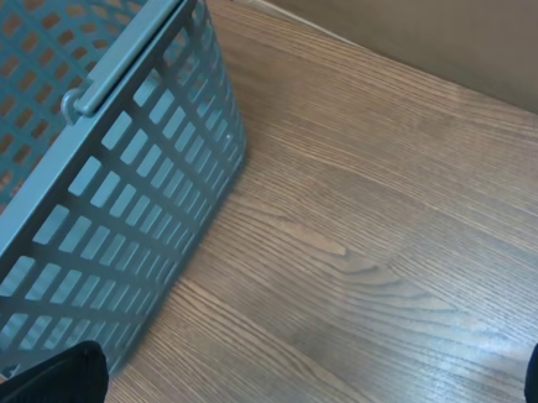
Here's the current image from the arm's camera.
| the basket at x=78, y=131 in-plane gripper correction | Left: 127 millimeters and up: 21 millimeters. |
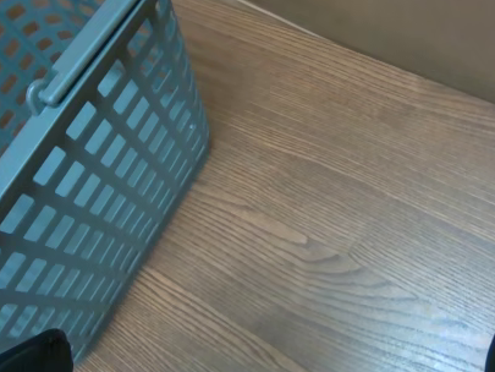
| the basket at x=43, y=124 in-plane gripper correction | Left: 129 millimeters and up: 19 millimeters. |
